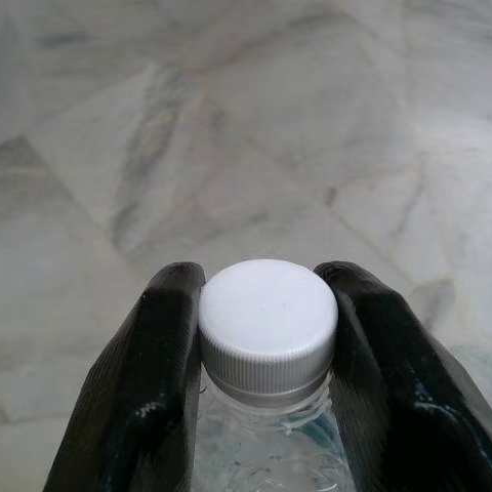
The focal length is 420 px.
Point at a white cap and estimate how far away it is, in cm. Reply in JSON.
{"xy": [269, 312], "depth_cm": 7.9}
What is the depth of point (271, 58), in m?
0.854
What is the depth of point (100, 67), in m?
0.902
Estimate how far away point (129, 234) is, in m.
0.805
